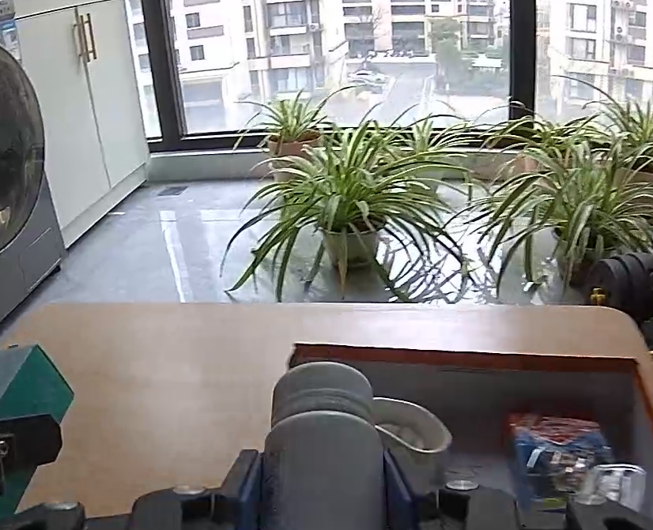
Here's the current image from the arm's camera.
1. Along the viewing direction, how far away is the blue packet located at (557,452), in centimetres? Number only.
31.9
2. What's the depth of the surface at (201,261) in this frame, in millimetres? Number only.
1511
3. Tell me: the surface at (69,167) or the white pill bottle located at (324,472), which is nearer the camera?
white pill bottle located at (324,472)
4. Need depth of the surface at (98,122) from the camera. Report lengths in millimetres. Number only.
1709
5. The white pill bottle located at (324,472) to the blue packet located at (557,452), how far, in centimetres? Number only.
25.2
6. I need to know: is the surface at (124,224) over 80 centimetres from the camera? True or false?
true
